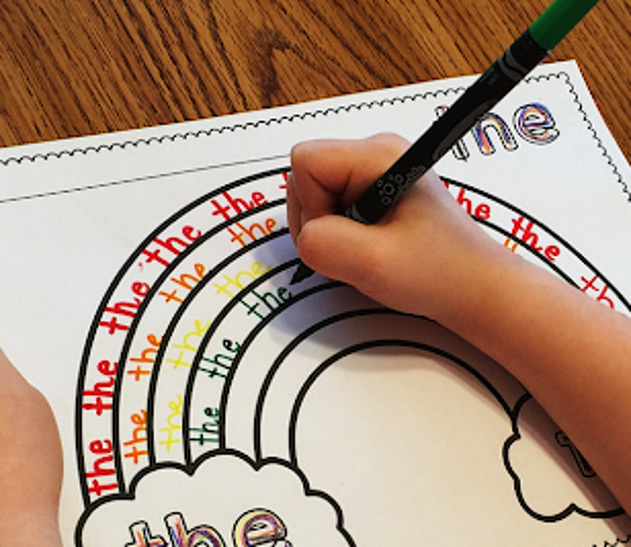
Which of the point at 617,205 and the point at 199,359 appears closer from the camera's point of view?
the point at 199,359

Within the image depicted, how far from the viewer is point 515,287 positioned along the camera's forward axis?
596mm

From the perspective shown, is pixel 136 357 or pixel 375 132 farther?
pixel 375 132

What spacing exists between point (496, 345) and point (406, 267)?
0.22 ft

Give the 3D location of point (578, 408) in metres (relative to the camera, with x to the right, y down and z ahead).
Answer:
(0.14, 0.07, 0.58)

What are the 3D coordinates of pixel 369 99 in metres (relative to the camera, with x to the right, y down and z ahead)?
(0.03, -0.11, 0.68)

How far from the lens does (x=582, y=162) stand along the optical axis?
694 millimetres

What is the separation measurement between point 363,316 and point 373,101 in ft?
0.48

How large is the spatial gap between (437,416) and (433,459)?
3 centimetres

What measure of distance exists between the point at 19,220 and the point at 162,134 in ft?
0.33

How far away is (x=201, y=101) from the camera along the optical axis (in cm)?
65

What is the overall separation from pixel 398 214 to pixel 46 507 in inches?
9.6

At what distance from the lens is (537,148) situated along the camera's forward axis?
2.27 ft

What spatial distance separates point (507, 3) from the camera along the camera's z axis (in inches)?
28.9

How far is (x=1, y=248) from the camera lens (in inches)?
22.6

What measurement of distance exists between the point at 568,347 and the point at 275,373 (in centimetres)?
16

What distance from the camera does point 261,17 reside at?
0.69m

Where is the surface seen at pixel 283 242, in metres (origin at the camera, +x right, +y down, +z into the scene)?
(-0.02, -0.02, 0.62)

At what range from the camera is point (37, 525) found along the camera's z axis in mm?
489

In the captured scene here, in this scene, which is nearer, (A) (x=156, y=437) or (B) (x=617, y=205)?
(A) (x=156, y=437)

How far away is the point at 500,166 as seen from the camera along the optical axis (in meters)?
0.68
